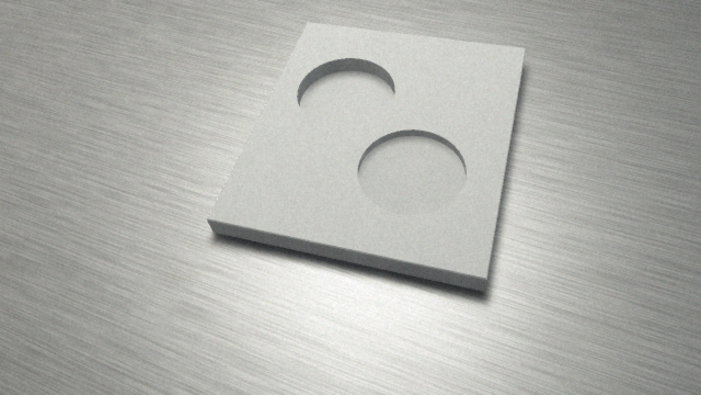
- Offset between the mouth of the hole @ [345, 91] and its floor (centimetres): 1 centimeter
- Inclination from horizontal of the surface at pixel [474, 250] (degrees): 0 deg
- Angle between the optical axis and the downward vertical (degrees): 36 deg
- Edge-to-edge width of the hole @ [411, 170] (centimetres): 5 centimeters
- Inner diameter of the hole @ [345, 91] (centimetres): 5 centimeters
